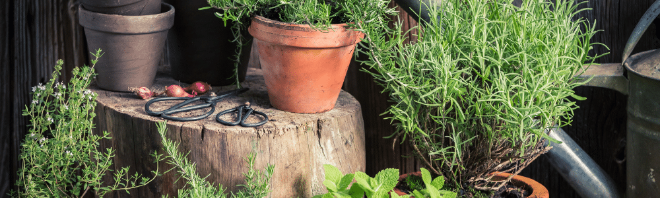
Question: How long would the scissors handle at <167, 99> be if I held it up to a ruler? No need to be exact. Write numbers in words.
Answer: nine centimetres

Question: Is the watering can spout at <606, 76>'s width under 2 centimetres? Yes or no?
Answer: no

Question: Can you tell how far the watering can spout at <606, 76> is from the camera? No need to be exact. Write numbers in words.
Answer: one hundred sixteen centimetres

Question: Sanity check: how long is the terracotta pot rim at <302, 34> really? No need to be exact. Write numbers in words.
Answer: seventeen centimetres

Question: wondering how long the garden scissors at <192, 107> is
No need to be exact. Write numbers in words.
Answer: seventeen centimetres

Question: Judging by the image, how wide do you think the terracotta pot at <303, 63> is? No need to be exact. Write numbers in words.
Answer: seventeen centimetres

